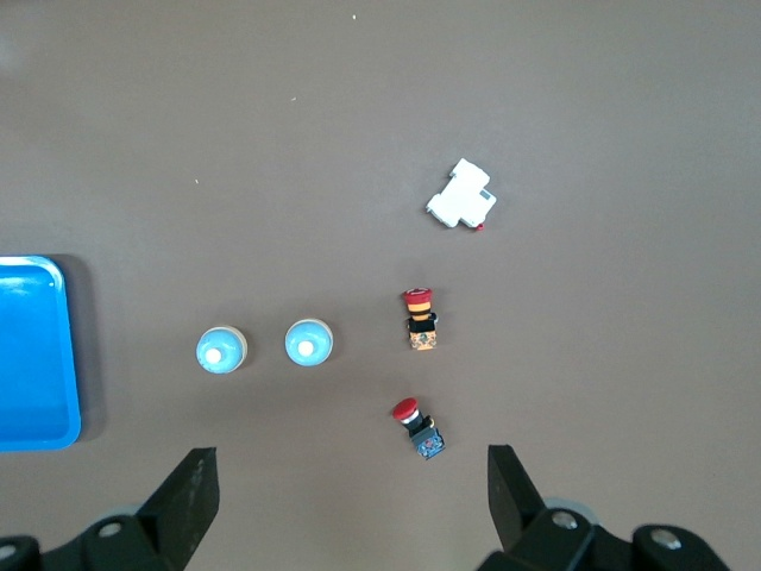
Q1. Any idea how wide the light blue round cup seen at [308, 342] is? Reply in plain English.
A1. Side to side, the width of the light blue round cup seen at [308, 342] is about 0.060 meters.

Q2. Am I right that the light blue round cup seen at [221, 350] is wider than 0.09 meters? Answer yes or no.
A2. no

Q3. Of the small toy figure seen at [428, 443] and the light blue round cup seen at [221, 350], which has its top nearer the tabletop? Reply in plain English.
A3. The one that's less tall is the small toy figure.

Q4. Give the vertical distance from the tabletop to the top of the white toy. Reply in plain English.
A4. The top of the white toy is 0.033 meters above the tabletop.

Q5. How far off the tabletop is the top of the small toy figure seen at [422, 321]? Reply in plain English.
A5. The top of the small toy figure seen at [422, 321] is 0.030 meters above the tabletop.

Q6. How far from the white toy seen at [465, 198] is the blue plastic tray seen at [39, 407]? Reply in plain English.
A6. In the real scene, the blue plastic tray seen at [39, 407] and the white toy seen at [465, 198] are separated by 0.654 meters, point to point.

